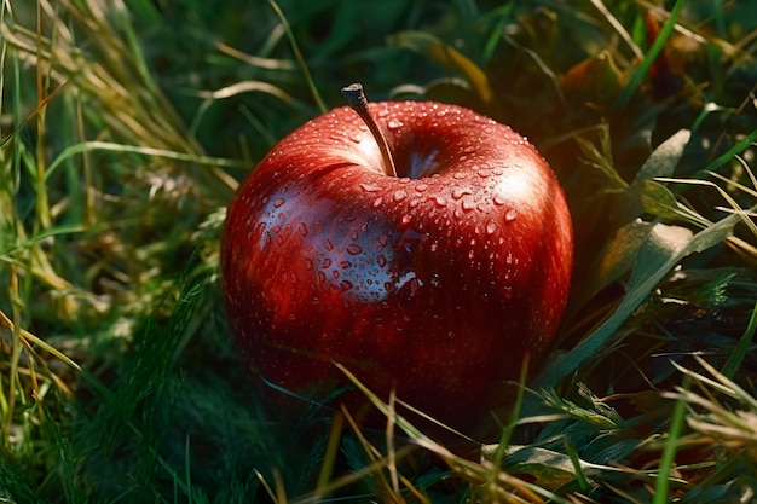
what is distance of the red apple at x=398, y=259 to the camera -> 276 mm.
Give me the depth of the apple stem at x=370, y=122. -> 298 mm.
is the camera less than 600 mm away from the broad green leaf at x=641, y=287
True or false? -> True.
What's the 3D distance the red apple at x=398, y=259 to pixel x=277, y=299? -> 30 mm.
